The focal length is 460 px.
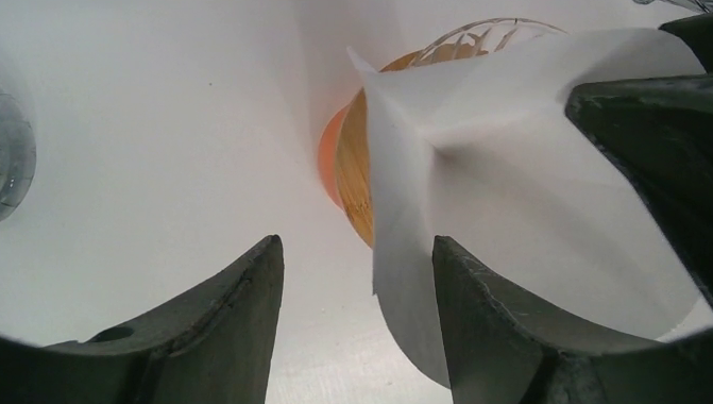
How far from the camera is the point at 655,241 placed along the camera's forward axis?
0.14 metres

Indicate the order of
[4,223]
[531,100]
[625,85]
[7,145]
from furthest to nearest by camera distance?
[4,223], [7,145], [531,100], [625,85]

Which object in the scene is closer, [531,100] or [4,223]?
[531,100]

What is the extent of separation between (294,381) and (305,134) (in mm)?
184

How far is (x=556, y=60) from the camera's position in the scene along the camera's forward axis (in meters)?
0.13

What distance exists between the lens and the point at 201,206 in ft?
1.04

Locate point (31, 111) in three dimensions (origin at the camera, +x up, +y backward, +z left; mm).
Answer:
(59, -292, 209)

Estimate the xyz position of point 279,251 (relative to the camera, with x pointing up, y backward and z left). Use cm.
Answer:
(-1.5, -14.2, 2.4)

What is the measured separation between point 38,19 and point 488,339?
1.098 ft

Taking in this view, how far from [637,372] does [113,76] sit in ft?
1.09

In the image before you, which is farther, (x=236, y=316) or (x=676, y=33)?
(x=676, y=33)

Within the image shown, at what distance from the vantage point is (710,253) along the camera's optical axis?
0.11 metres

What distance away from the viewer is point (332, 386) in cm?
35.1

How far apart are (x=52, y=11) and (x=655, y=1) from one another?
44.4 cm

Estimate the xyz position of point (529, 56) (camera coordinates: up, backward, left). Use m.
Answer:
(0.041, -0.126, -0.049)

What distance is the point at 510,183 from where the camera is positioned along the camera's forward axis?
156 millimetres

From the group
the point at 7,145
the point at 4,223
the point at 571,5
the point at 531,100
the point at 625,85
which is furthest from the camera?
the point at 571,5

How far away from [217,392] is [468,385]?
5.3cm

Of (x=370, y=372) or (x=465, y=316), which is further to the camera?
(x=370, y=372)

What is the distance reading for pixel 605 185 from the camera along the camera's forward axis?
0.15 m

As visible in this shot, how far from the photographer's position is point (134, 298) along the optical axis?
31.7cm

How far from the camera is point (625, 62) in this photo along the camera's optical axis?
124 mm

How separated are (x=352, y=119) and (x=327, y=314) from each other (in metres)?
0.19
